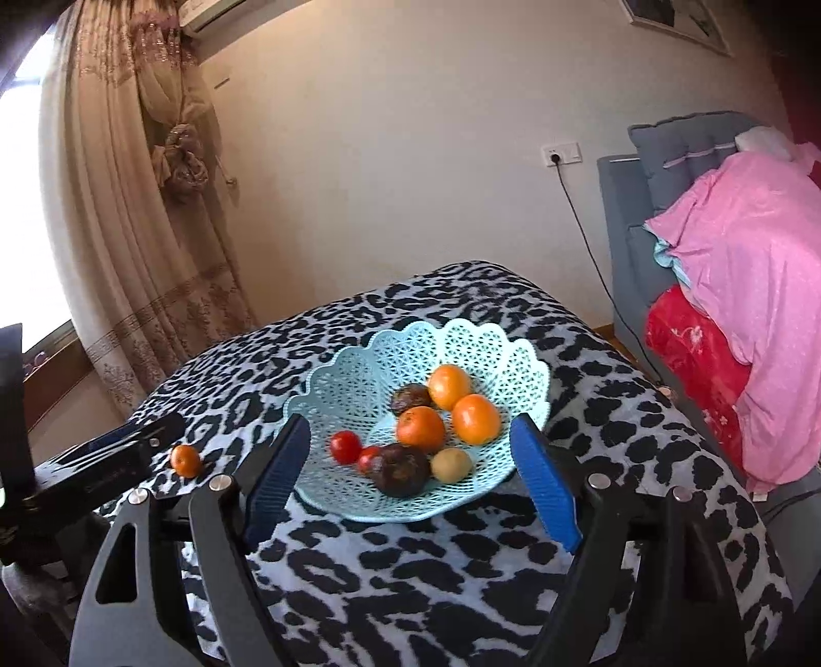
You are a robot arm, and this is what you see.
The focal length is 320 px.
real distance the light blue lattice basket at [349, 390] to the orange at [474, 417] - 13.7 centimeters
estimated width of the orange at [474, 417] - 3.7 centimeters
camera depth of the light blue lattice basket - 31.0 centimeters
